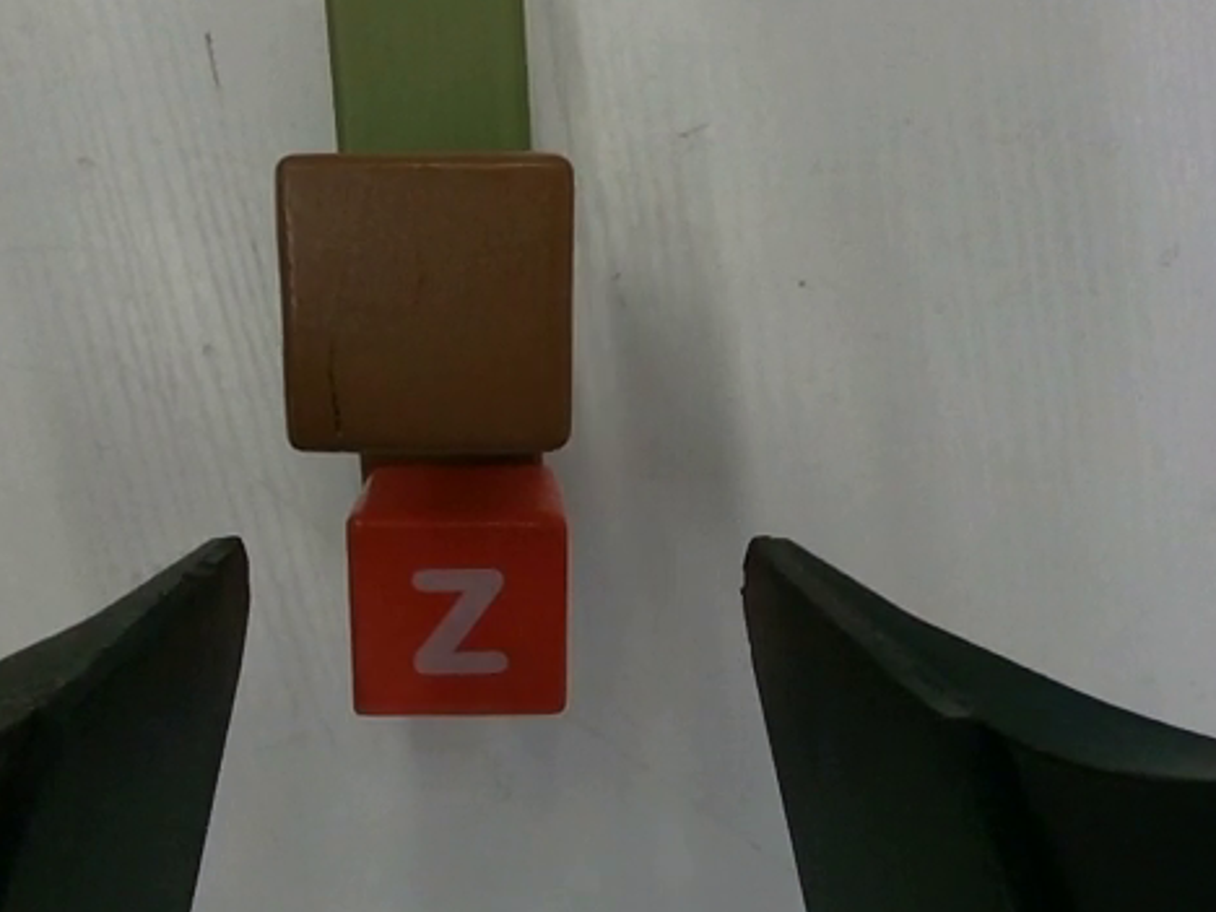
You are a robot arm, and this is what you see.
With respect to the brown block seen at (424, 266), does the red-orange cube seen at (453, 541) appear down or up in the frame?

down

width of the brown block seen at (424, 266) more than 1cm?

Yep.

